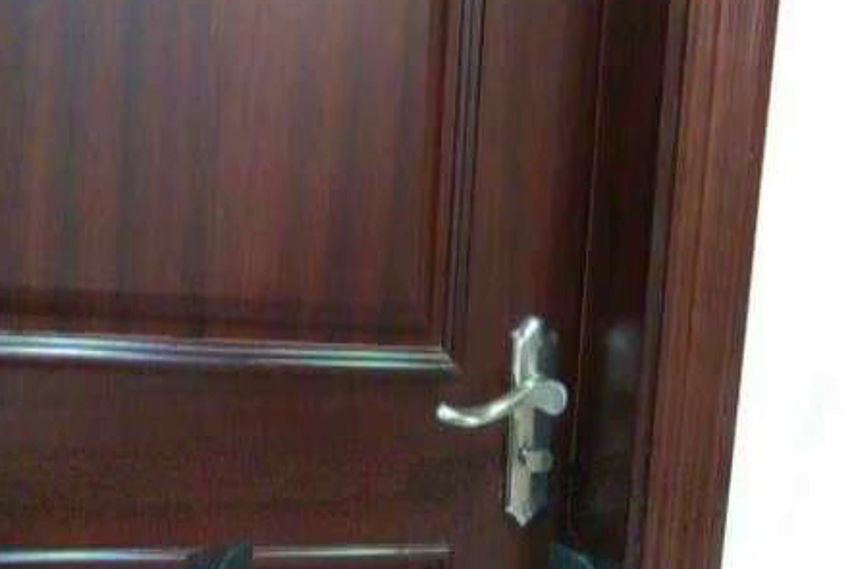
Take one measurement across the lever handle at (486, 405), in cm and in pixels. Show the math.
Physical size ≈ 11.4 cm
Opposite edges: (436, 413), (567, 393)
Apparent size = √((567 − 436)² + (413 − 393)²) = 133 px
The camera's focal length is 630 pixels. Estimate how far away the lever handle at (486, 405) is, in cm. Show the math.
Depth = focal length × physical size / apparent size = 630 × 11.4 / 133 = 54.0 cm
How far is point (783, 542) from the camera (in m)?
0.54
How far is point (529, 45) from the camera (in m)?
0.55
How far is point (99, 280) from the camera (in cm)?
50.9
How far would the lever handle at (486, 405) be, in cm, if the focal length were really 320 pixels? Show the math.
Depth = focal length × physical size / apparent size = 320 × 11.4 / 133 = 27.4 cm
